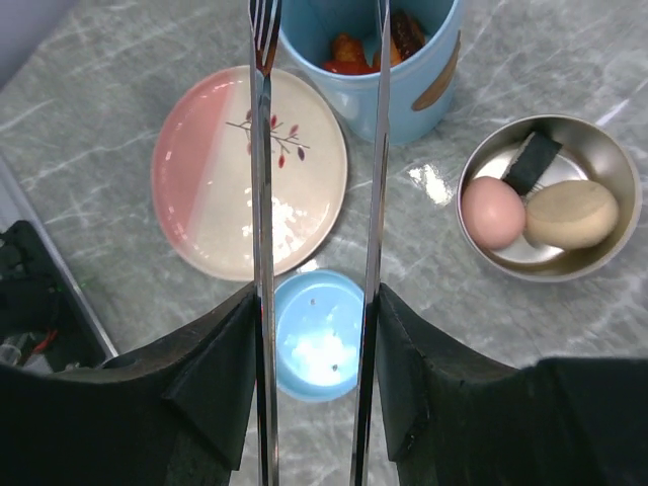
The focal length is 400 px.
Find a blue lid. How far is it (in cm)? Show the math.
Pixel: (318, 304)
Endpoints: (319, 270), (319, 401)
Span in pixels = 401 − 270 = 131 px
Physical span ≈ 11.3 cm
Depth = focal length × physical span ÷ span in pixels = 400 × 11.3 ÷ 131 = 34.5 cm
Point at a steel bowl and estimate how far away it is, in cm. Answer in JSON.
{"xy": [590, 156], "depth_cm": 29.1}
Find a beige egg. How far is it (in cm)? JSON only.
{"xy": [572, 215], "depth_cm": 27.6}
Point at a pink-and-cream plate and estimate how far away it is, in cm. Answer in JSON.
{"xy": [200, 176], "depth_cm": 40.6}
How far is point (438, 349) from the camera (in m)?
0.084
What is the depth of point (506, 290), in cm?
33.9
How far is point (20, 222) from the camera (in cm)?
47.2
